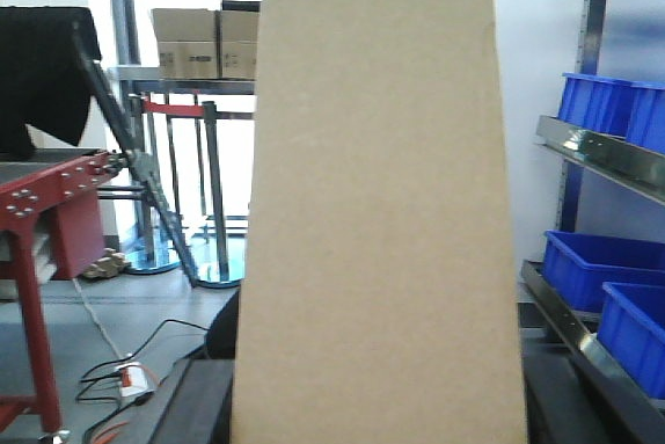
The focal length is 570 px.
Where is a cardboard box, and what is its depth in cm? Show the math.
Pixel: (378, 211)
Edge pixels: (247, 257), (512, 257)
Apparent size = 512 - 247 = 265 px
Actual size ≈ 4.1 cm
Depth = focal length × actual size / apparent size = 570 × 4.1 / 265 = 8.8 cm
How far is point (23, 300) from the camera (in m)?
1.513
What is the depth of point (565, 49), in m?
1.863
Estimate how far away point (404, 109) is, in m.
0.095
